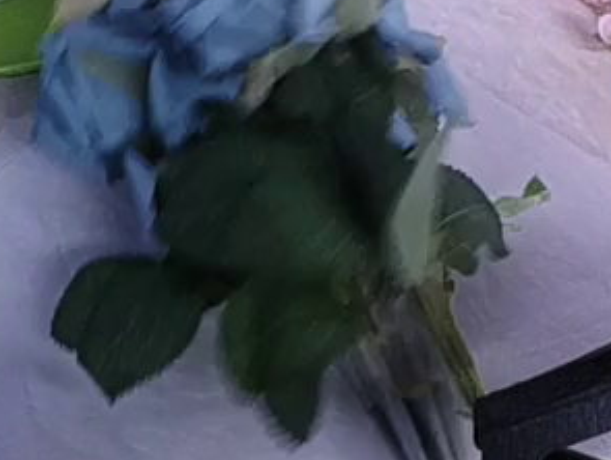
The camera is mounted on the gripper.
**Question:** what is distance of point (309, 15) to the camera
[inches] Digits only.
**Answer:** 7.4

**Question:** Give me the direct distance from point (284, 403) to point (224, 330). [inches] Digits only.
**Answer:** 1.0

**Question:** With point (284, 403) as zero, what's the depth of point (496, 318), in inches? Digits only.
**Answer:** 4.2

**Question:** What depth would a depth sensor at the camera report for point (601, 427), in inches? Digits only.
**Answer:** 6.6

